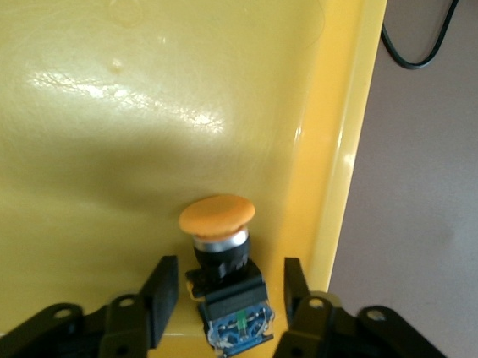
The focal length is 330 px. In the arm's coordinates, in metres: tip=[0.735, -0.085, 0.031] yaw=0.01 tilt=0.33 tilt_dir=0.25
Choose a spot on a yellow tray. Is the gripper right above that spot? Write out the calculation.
Yellow tray: pixel (155, 83)
Where the gripper would land: (231, 273)
Offset right in the image ≈ -0.034 m
Offset up in the image ≈ 0.099 m
Image right, in the arm's axes = (cos(yaw), sin(yaw)) = (cos(0.01), sin(0.01)) = (1.000, 0.010)
Image up, in the arm's axes = (-sin(yaw), cos(yaw)) = (-0.010, 1.000)
Move = offset right × image right + offset up × image up = -0.034 × (1.000, 0.010) + 0.099 × (-0.010, 1.000) = (-0.035, 0.099) m
Goal = tip + move = (0.735, -0.085) + (-0.035, 0.099) = (0.700, 0.014) m
Length of the move = √((-0.035)² + 0.099²) = 0.105 m
Lined up (within 0.02 m)? 0.105 ≥ 0.02, so no
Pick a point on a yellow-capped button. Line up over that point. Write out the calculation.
Yellow-capped button: pixel (213, 218)
Where the gripper would land: (231, 273)
Offset right in the image ≈ -0.009 m
Offset up in the image ≈ 0.030 m
Image right, in the arm's axes = (cos(yaw), sin(yaw)) = (cos(0.01), sin(0.01)) = (1.000, 0.010)
Image up, in the arm's axes = (-sin(yaw), cos(yaw)) = (-0.010, 1.000)
Move = offset right × image right + offset up × image up = -0.009 × (1.000, 0.010) + 0.030 × (-0.010, 1.000) = (-0.009, 0.030) m
Goal = tip + move = (0.735, -0.085) + (-0.009, 0.030) = (0.726, -0.055) m
Length of the move = √((-0.009)² + 0.030²) = 0.031 m
Lined up already (within 0.02 m)? 0.031 ≥ 0.02, so no
